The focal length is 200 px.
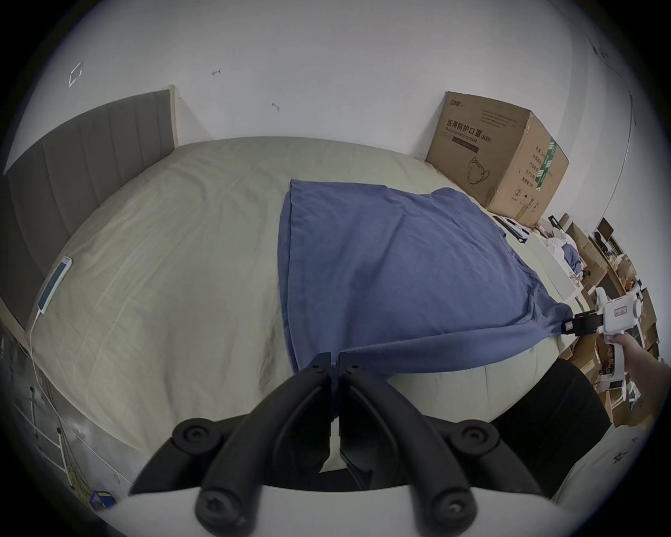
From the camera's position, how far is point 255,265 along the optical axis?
0.255 meters

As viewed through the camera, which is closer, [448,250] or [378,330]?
[378,330]

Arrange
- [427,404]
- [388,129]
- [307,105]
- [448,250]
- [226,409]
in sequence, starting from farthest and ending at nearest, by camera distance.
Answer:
[388,129]
[307,105]
[448,250]
[427,404]
[226,409]

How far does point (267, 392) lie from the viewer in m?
0.156

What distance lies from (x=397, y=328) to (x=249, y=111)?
1153mm

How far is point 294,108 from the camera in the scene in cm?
78.5

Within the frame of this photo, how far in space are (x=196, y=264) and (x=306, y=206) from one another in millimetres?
223

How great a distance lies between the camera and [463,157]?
0.752m

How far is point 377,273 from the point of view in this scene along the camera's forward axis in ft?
0.904

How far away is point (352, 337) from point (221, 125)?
1191 millimetres

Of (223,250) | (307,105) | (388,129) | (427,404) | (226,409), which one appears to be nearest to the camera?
(226,409)

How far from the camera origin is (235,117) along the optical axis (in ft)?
2.464

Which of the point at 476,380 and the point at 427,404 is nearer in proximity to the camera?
the point at 427,404

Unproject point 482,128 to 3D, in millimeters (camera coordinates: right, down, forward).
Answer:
(671, -647, 589)

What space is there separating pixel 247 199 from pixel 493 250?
0.593m

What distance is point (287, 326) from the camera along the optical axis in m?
0.204

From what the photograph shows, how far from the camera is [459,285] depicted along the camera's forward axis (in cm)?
28.9

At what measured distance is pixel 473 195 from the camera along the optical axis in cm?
73.0

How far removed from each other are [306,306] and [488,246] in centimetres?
47.5

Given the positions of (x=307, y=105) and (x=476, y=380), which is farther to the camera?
(x=307, y=105)

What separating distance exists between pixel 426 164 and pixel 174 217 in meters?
1.192

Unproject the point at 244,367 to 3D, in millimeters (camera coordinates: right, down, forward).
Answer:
(-90, 97, 167)

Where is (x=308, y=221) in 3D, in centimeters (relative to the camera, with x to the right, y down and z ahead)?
(-4.8, -8.3, 33.4)
